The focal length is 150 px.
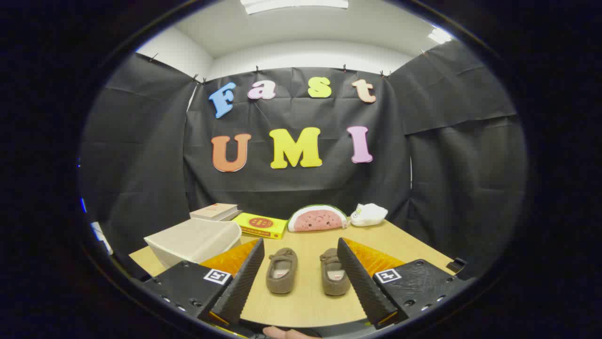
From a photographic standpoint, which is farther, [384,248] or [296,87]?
[296,87]

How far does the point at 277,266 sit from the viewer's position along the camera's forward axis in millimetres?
358

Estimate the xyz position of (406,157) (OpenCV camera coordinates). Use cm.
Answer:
(79.8, -13.8, 100.5)

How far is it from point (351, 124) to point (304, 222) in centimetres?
86.0

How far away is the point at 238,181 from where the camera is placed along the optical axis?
1.03m

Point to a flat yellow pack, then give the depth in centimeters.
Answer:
(260, 225), 67.2 centimeters

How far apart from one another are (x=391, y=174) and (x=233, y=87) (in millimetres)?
1603

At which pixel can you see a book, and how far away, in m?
(216, 211), 0.682 m

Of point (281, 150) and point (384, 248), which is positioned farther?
point (281, 150)

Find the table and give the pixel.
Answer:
(305, 306)

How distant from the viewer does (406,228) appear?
3.256 feet

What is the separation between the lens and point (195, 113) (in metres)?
1.02

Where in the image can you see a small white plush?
(368, 214)

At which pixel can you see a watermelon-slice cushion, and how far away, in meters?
(318, 219), 0.699 meters

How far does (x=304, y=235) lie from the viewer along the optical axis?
66.6 cm

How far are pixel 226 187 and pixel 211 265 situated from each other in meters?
1.08

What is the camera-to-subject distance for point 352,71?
1070 millimetres

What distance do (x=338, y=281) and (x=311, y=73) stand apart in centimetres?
151.5

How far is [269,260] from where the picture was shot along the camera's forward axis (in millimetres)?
429

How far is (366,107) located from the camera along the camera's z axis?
1064 mm

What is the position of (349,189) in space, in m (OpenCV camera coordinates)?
(0.315, 0.137, 1.045)
